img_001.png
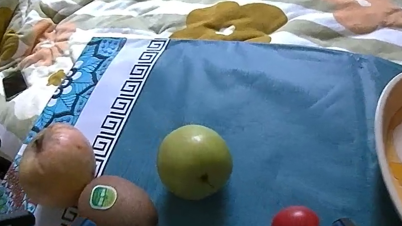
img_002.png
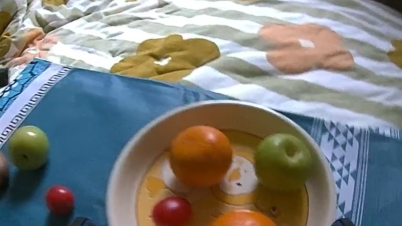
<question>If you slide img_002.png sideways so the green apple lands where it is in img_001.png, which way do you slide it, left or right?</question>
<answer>Left</answer>
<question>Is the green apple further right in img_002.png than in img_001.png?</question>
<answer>Yes</answer>
